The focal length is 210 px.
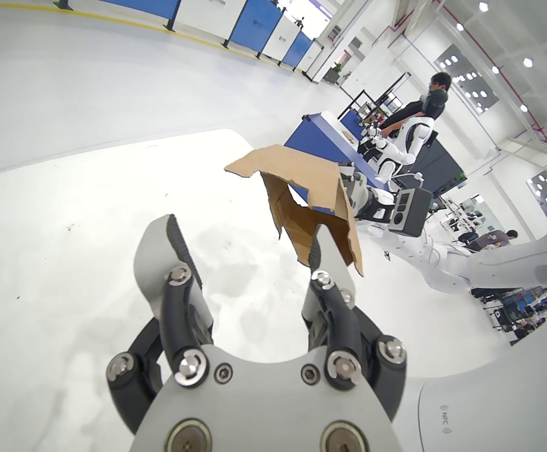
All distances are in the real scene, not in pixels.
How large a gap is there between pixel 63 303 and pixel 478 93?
796.6cm

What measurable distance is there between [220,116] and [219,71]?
130.0 centimetres

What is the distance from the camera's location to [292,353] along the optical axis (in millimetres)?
403

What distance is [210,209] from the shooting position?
1.566 feet

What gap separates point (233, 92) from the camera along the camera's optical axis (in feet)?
8.961

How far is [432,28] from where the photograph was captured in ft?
14.982

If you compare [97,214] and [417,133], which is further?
[417,133]

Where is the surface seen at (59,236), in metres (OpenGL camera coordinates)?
(-0.300, -0.008, -0.280)

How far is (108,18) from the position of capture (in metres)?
2.007

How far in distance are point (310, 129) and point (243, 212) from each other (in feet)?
2.369

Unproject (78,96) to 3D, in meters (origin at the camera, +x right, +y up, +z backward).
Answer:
(-1.267, 0.907, -1.270)

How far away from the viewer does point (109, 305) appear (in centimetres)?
27.6

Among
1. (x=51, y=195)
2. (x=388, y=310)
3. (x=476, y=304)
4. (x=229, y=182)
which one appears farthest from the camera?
(x=476, y=304)

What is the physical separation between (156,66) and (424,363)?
4222 millimetres

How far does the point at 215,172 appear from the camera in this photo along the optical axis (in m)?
0.559

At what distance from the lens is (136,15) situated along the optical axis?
232.7 cm

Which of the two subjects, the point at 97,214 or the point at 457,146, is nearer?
the point at 97,214

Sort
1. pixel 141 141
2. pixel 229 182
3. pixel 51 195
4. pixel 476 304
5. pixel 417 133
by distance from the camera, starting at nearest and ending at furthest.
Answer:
pixel 51 195 → pixel 229 182 → pixel 141 141 → pixel 417 133 → pixel 476 304

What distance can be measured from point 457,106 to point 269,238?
7427mm

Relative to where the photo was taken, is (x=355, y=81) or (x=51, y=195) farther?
(x=355, y=81)

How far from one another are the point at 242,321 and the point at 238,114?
2.619 metres

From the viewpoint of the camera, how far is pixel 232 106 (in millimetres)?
2481

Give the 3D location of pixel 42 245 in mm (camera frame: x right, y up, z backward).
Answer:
(-310, -20, -263)
